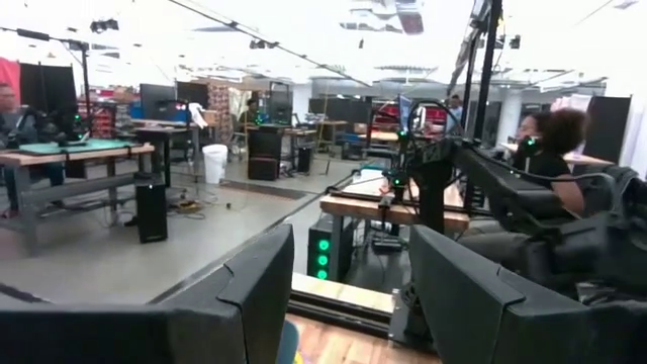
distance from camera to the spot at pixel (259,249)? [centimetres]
8.4 centimetres or so.
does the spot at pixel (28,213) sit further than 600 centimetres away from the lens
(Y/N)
N
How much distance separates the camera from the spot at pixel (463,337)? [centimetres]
7.4 centimetres or so.
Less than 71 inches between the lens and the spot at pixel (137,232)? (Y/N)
N
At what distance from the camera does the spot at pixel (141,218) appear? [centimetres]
I'd say 313.0 centimetres.
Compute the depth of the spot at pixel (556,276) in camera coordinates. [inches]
About 15.2 inches from the camera.
